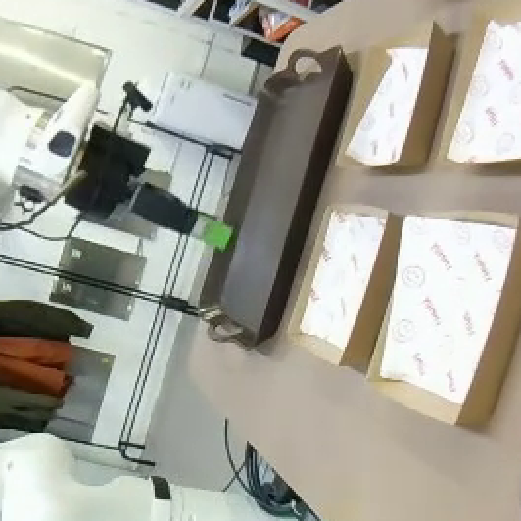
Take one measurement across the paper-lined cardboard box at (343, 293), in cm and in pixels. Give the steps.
Real size: about 15.1 cm
Edges: (325, 359), (367, 206)
Size in pixels = sqrt((367 - 325)^2 + (359 - 206)^2) = 159 px
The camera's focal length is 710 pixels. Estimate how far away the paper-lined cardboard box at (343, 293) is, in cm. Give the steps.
Distance from the camera = focal length * real size / size in pixels = 710 * 15.1 / 159 = 67.4 cm
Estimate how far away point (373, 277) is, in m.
0.61
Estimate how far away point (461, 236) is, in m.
0.50
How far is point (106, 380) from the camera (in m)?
4.31
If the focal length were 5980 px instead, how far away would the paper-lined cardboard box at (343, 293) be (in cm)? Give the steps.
Distance from the camera = focal length * real size / size in pixels = 5980 * 15.1 / 159 = 567.9 cm
